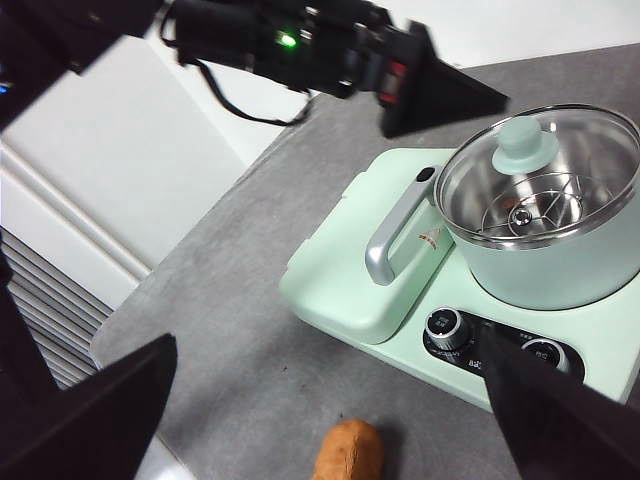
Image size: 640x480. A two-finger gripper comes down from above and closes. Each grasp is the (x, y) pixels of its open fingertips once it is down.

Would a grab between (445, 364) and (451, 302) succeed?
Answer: No

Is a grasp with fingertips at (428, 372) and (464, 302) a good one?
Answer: No

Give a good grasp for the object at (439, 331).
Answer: [[437, 298], [463, 370]]

